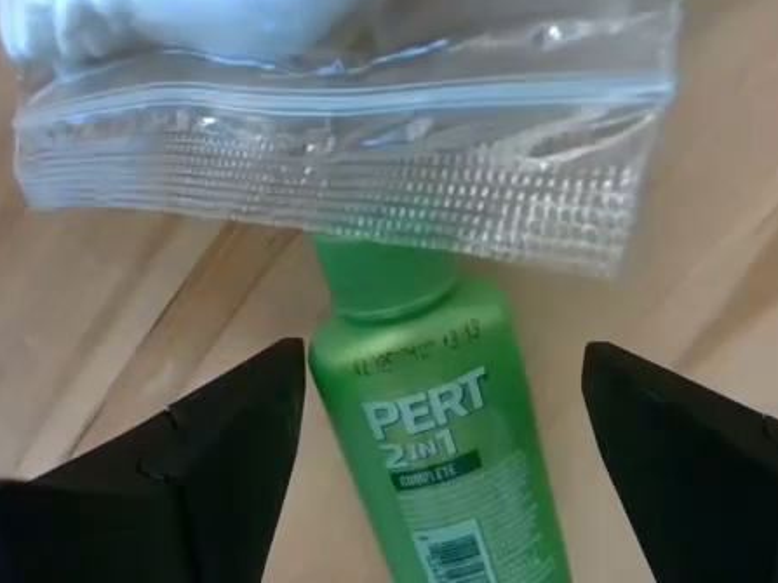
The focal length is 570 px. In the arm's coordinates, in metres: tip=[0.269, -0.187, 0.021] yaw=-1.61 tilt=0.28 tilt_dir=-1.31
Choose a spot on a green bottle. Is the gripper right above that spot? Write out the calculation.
Green bottle: at (420, 418)
Going straight down, the gripper lands at: (442, 373)
Offset right in the picture ≈ -0.009 m
Offset up in the picture ≈ 0.000 m
Picture right, in the arm's axes = (cos(yaw), sin(yaw)) = (cos(-1.61), sin(-1.61)) = (-0.039, -0.999)
Picture up, in the arm's axes = (-sin(yaw), cos(yaw)) = (0.999, -0.039)
Move = offset right × picture right + offset up × picture up = -0.009 × (-0.039, -0.999) + 0.000 × (0.999, -0.039) = (0.000, 0.009) m
Goal = tip + move = (0.269, -0.187) + (0.000, 0.009) = (0.269, -0.178) m
Distance to move = √(0.000² + 0.009²) = 0.009 m
Lined up (within 0.02 m)? 0.009 < 0.02, so yes
